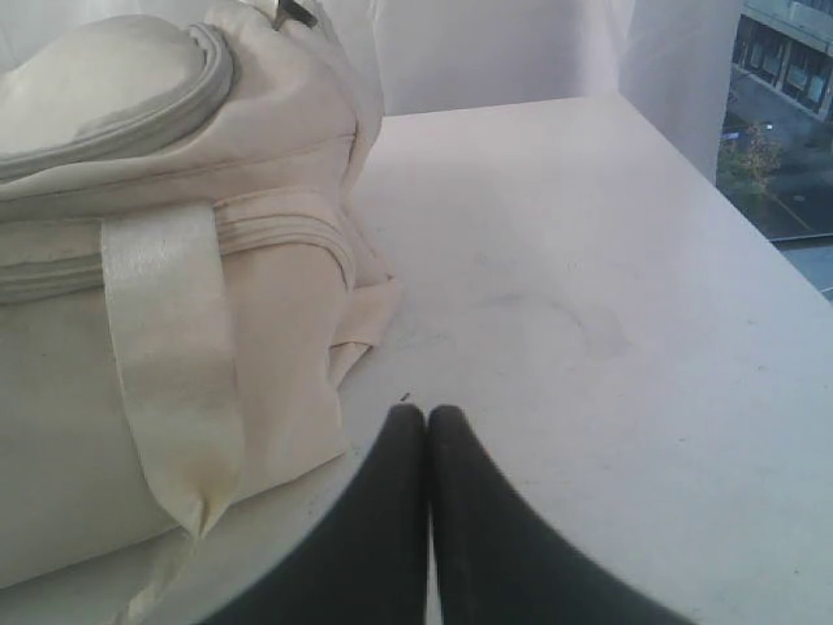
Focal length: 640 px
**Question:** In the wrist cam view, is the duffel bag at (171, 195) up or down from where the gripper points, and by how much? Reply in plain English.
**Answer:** Nudge it 0.8 inches up.

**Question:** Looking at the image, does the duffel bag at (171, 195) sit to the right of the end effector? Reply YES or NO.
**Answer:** NO

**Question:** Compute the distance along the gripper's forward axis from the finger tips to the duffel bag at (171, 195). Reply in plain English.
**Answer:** 5.6 inches or so.

